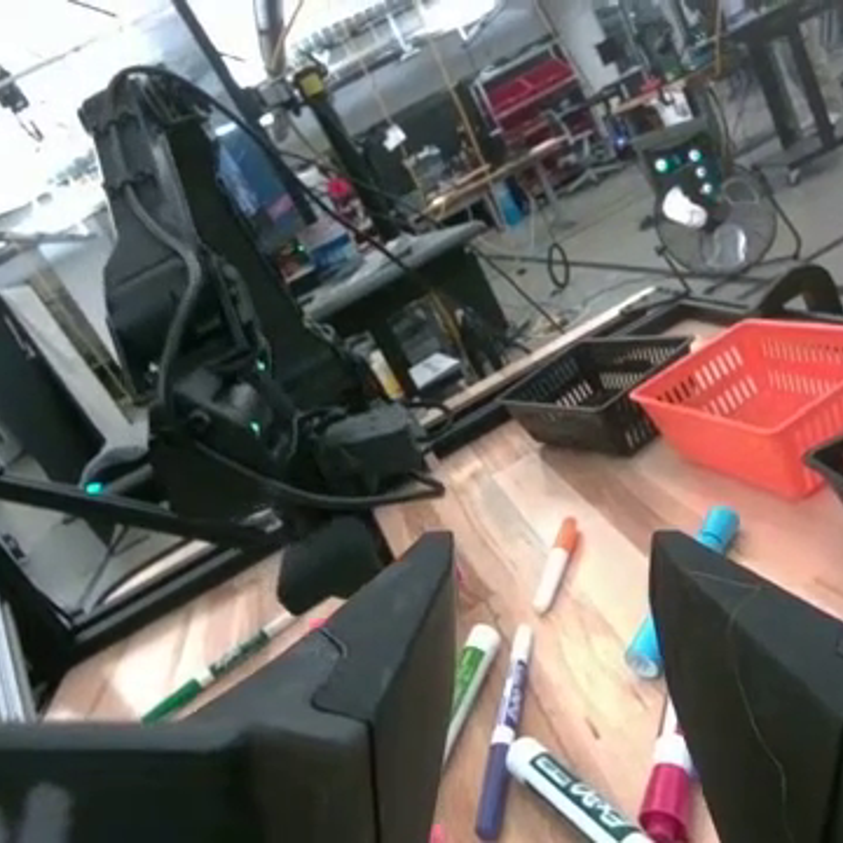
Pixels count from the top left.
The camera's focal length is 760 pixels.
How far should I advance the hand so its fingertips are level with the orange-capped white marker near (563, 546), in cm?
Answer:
34.2 centimetres
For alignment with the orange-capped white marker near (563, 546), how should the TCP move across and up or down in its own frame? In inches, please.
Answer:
1.7 inches to the right; 7.6 inches down
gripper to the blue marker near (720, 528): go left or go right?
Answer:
Right
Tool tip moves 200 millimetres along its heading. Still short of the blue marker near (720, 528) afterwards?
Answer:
Yes
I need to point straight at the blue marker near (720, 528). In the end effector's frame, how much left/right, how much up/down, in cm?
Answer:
12.4 centimetres to the right; 15.1 centimetres down
